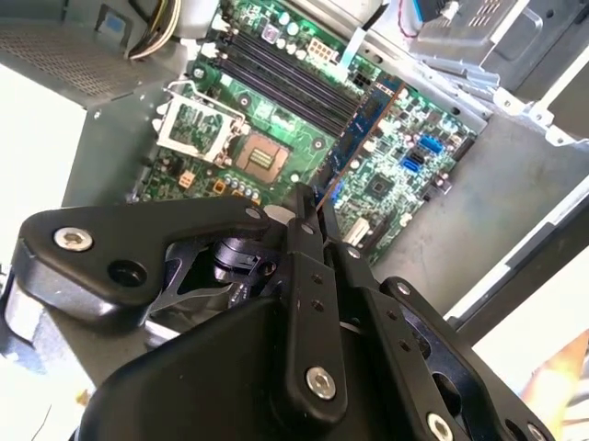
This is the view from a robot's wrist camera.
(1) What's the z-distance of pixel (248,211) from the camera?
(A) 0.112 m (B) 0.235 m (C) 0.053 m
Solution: (A) 0.112 m
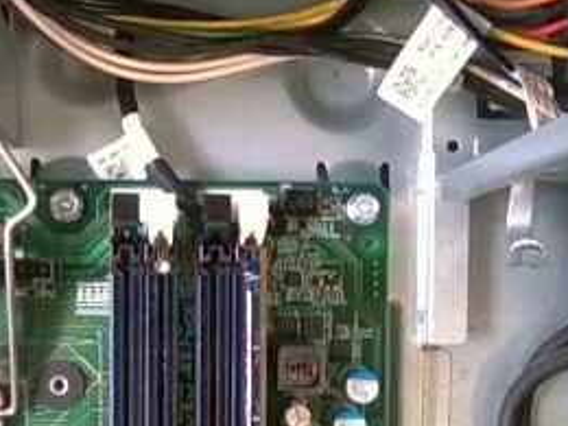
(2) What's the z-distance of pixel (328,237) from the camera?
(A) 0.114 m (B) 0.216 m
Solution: (B) 0.216 m
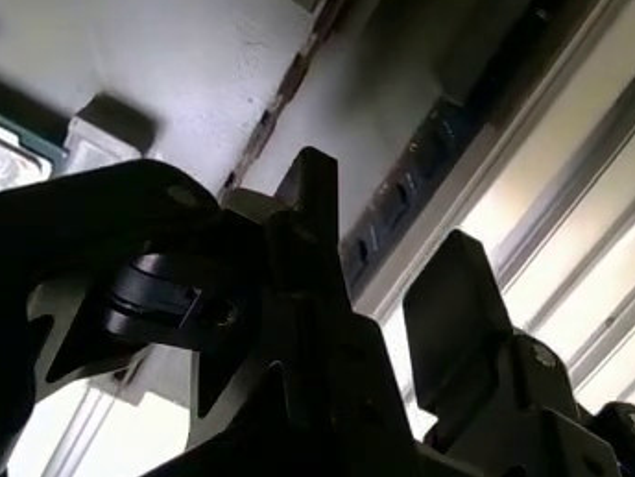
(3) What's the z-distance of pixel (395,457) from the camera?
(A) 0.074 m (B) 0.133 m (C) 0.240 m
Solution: (A) 0.074 m
